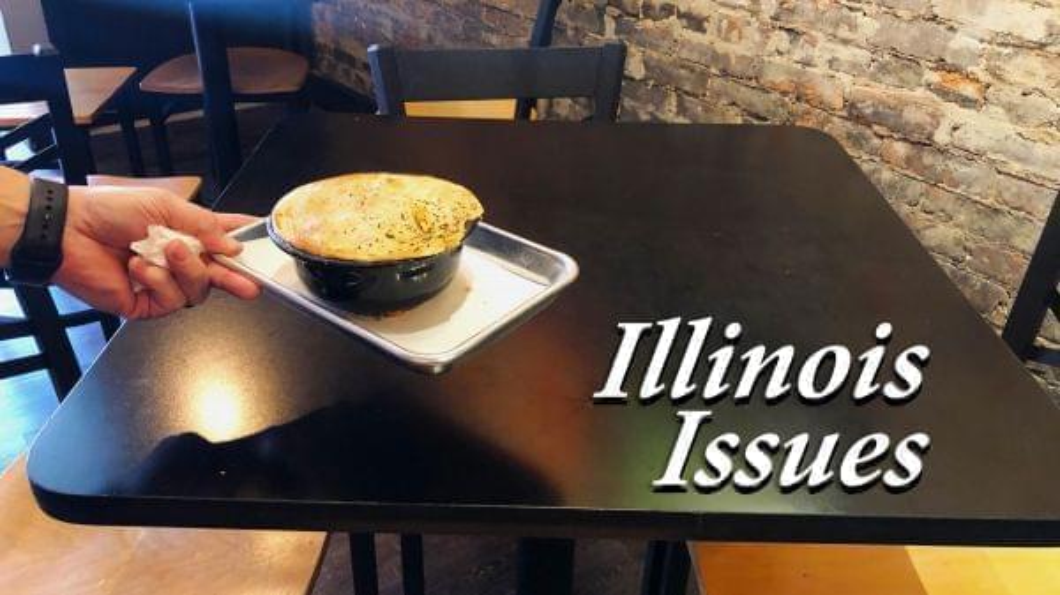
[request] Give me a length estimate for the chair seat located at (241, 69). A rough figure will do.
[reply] About 0.4 m
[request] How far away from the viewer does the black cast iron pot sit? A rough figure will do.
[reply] About 1.0 m
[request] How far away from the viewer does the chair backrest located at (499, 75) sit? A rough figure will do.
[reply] About 1.9 m
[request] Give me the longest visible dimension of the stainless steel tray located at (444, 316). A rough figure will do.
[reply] About 0.3 m
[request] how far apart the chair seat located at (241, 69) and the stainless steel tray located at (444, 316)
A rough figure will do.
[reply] About 2.3 m
